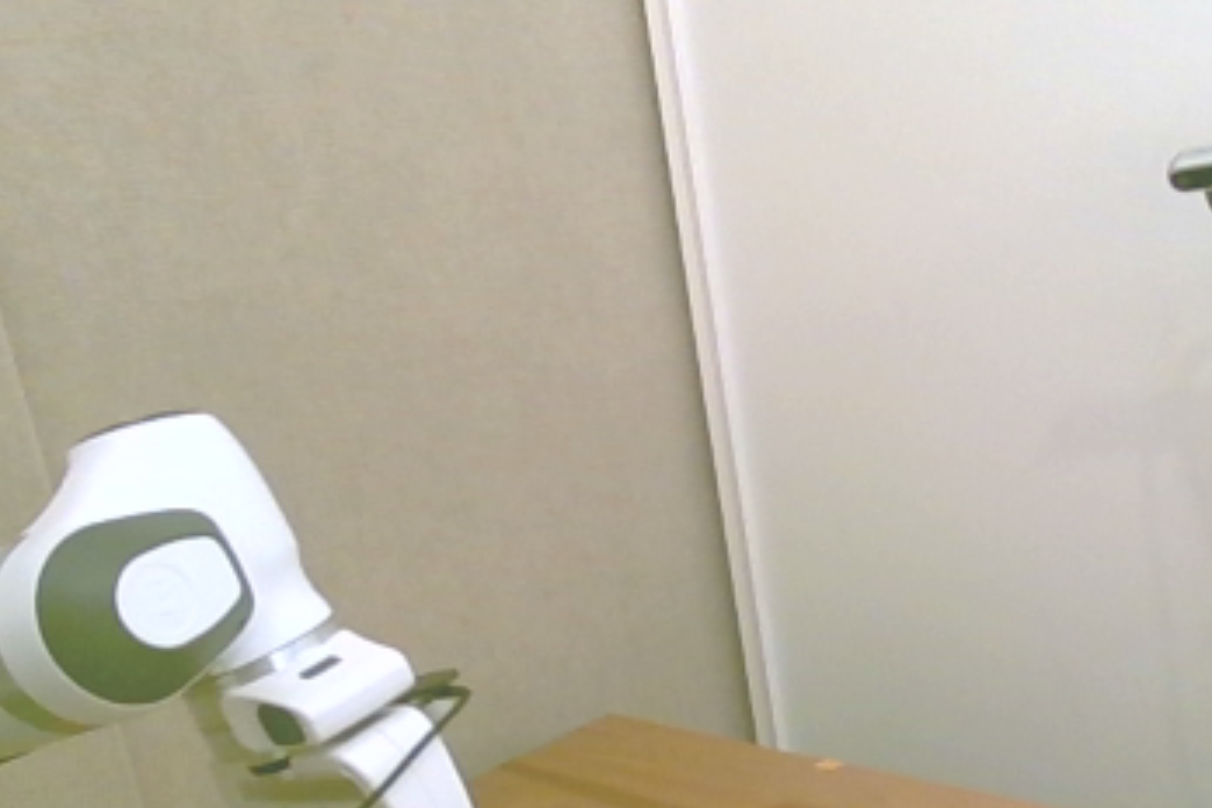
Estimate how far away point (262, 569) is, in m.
0.679
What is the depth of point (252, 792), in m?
0.768
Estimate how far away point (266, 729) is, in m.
0.673
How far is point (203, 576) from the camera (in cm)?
62.6
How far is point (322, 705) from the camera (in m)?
0.655
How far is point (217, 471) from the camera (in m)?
0.669
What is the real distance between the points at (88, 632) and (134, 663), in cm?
2.3
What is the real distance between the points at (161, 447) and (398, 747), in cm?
18.1
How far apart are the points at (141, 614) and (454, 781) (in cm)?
16.6
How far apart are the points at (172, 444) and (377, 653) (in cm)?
13.9
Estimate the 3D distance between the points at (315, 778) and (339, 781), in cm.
2.4
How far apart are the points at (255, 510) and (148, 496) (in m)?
0.056
